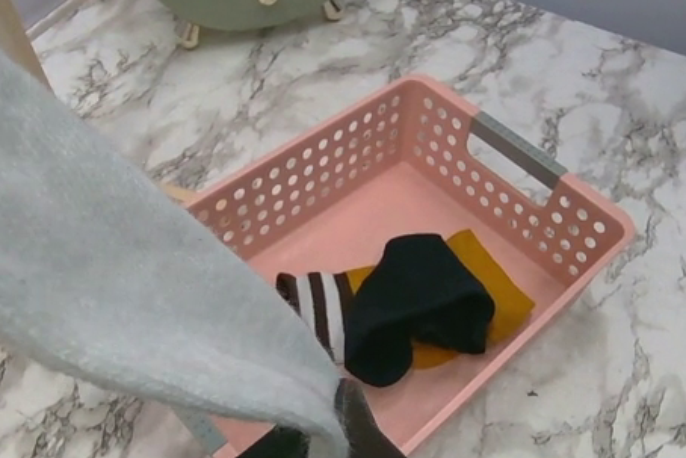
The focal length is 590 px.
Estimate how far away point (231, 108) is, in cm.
54.6
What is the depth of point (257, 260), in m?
0.45
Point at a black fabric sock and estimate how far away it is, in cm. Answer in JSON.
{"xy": [422, 297], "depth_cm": 37.4}
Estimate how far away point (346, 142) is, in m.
0.45
